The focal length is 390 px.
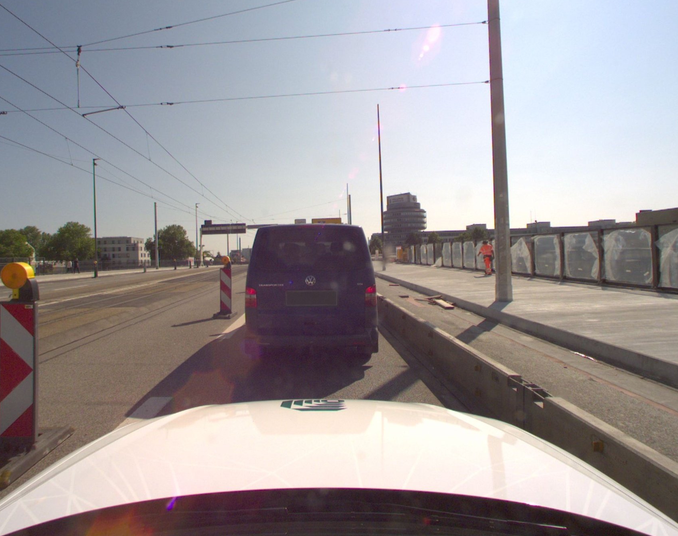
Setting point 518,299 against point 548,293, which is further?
point 548,293

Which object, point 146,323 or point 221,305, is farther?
point 221,305

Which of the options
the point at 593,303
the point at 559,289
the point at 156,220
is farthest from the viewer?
the point at 156,220

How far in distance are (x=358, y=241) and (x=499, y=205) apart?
6.92 m

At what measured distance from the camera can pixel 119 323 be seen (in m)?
8.30

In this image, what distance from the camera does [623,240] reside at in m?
13.0

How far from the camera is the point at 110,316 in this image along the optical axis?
8.27 meters

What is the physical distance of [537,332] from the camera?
25.7 feet

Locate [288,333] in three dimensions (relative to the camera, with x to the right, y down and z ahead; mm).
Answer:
(-683, 838, 5090)

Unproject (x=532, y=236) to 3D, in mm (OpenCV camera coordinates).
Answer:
(8252, -1391, 17569)

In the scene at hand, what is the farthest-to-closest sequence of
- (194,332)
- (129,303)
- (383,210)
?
1. (383,210)
2. (129,303)
3. (194,332)

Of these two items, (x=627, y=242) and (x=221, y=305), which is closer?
(x=221, y=305)

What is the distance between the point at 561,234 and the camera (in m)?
15.6

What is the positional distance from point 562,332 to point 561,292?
5.32 metres

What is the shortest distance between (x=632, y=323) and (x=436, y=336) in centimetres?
444

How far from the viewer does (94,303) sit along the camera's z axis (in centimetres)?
1095

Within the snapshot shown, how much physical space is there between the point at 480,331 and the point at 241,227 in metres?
72.7

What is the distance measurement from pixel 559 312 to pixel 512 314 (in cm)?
94

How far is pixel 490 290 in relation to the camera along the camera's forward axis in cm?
1334

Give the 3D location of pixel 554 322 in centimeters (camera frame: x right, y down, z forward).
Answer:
(400, 99, 773)

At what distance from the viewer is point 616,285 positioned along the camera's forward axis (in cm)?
1284

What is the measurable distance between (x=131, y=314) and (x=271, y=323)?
5.77m

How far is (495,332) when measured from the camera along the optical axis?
26.5 feet
